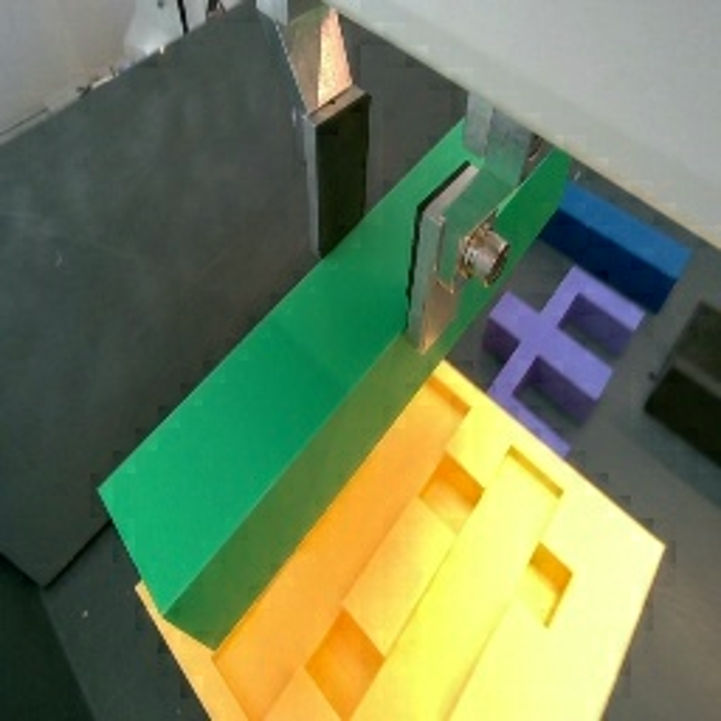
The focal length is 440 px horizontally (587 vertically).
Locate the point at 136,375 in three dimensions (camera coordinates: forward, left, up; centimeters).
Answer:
(34.7, 17.0, -0.7)

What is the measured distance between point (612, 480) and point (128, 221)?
0.410 metres

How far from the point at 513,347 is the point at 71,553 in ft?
1.220

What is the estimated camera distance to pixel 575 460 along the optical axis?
1.158ft

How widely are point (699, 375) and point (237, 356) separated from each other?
0.349 m

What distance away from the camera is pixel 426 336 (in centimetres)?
14.2

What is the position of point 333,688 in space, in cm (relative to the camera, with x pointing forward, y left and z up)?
(26.0, 1.1, -14.5)

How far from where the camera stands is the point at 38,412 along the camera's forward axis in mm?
313

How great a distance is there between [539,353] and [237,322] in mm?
259

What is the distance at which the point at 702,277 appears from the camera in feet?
1.439

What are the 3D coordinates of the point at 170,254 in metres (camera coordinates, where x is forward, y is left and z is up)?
(0.359, 0.148, 0.067)

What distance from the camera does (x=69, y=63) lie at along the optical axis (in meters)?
0.672

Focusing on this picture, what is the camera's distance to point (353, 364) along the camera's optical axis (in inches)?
5.66

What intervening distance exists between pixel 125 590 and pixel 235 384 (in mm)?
247

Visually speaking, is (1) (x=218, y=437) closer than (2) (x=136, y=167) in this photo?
Yes

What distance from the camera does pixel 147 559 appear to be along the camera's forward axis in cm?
12.1

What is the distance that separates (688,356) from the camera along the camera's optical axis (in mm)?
384

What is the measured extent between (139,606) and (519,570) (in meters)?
0.262

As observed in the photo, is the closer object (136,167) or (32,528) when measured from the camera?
(32,528)

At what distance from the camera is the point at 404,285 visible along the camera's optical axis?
15.5 cm

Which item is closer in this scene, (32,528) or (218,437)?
(218,437)

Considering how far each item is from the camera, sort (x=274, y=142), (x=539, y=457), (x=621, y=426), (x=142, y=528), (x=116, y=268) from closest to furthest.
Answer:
(x=142, y=528)
(x=539, y=457)
(x=116, y=268)
(x=621, y=426)
(x=274, y=142)

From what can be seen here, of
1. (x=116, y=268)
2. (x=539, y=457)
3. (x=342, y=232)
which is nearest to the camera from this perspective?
(x=342, y=232)
